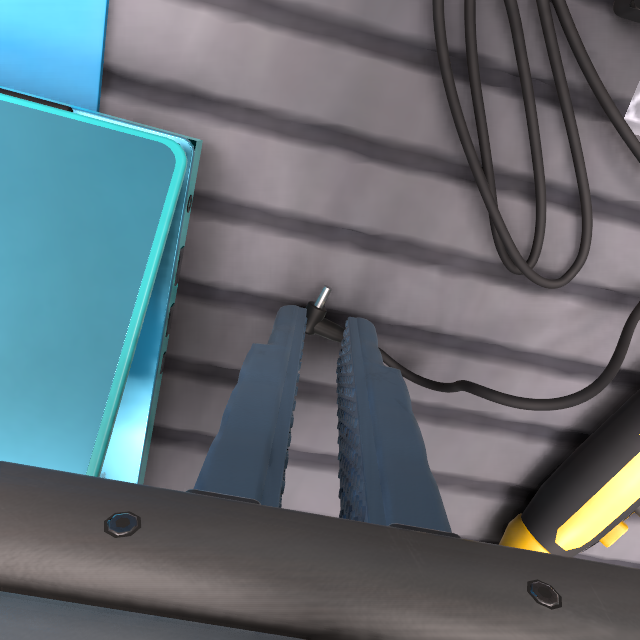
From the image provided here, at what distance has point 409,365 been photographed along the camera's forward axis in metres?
0.233

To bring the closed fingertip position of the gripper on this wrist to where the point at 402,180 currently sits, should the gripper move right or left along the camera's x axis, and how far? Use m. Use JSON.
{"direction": "right", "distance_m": 0.032}

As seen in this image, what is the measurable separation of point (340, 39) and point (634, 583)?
0.187 meters

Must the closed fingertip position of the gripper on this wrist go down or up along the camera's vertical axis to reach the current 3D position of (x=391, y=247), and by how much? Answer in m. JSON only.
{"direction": "up", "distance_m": 0.039}

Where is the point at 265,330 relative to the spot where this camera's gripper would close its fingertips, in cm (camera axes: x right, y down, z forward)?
(-2.5, -0.3, 1.5)

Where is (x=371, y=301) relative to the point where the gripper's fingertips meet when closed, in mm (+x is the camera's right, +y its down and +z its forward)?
(22, -16, 13)

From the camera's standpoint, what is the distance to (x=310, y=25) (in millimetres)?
187

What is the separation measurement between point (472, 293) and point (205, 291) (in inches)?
4.59

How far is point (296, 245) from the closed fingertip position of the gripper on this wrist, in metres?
0.040

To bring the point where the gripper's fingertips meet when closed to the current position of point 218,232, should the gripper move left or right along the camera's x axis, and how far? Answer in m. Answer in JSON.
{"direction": "left", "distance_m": 0.042}

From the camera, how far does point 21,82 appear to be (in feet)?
0.596

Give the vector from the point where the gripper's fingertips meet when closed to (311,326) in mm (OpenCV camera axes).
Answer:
(-5, -5, 6)

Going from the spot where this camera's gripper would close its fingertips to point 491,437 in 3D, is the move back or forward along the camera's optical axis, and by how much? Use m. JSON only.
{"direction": "forward", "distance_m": 0.041}

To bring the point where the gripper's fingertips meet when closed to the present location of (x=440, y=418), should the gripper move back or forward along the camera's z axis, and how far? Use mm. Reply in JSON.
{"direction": "forward", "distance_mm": 38}

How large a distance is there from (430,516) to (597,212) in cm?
17.6

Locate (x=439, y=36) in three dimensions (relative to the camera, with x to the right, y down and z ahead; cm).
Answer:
(4.3, -10.3, 18.3)

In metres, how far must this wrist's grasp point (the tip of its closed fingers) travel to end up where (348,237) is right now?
0.045

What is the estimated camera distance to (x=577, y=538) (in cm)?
23.2

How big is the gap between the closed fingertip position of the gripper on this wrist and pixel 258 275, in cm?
3.8

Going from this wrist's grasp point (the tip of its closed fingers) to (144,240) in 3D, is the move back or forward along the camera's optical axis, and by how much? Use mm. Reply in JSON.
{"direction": "back", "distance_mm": 54}
